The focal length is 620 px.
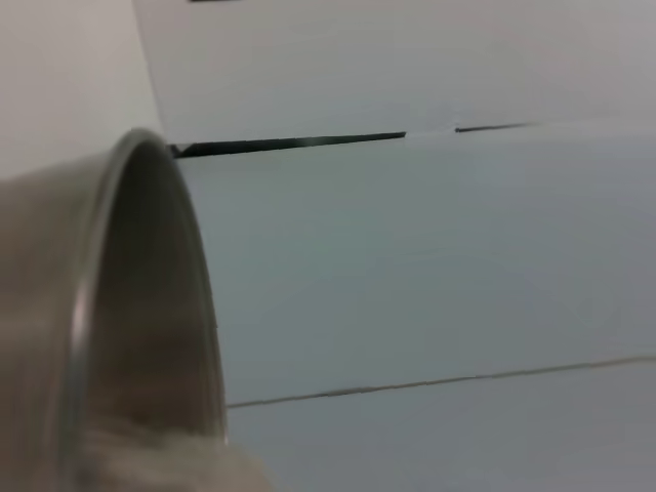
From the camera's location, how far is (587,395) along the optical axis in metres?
0.532

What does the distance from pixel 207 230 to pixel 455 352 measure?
0.328 meters

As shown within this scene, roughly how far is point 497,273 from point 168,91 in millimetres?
473

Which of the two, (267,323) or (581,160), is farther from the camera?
(581,160)

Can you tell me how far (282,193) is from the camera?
2.550ft

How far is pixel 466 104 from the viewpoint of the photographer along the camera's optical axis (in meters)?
0.850

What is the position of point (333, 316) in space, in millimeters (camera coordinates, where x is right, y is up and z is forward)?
(-1, -68, 615)

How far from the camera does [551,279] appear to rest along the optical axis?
0.633m

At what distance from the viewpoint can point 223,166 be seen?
83.0 centimetres

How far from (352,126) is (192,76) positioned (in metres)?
0.221

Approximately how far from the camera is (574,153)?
31.41 inches

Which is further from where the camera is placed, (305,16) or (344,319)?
(305,16)

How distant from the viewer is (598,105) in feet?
2.852

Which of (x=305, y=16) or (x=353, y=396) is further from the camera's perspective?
(x=305, y=16)

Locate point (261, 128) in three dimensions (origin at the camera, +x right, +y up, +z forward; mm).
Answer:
(-100, 162, 848)

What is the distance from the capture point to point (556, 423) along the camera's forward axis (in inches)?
20.26

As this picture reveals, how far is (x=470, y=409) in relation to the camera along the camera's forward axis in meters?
0.528

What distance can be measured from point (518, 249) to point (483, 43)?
0.294 m

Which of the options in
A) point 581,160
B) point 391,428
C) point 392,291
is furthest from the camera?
point 581,160

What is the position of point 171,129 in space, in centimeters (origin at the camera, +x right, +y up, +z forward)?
(-21.9, 15.8, 83.6)

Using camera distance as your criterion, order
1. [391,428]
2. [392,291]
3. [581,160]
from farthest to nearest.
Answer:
1. [581,160]
2. [392,291]
3. [391,428]

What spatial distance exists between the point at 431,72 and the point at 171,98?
0.340 m

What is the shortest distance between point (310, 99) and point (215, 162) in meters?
0.152
